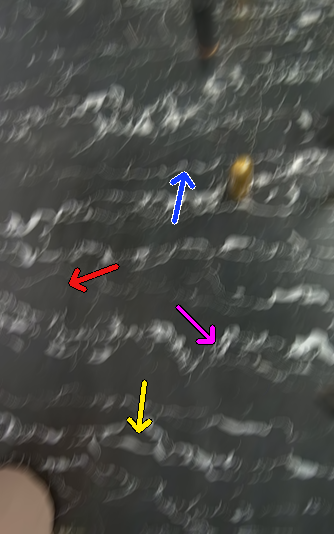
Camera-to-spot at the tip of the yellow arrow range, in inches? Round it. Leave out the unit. 12
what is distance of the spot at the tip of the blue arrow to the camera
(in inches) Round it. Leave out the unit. 12
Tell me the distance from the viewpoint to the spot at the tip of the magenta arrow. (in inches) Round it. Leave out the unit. 12
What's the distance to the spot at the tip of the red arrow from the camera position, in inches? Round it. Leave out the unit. 13
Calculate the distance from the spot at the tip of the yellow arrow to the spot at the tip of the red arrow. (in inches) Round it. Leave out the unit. 7
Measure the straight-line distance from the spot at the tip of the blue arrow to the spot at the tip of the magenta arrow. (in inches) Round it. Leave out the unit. 7
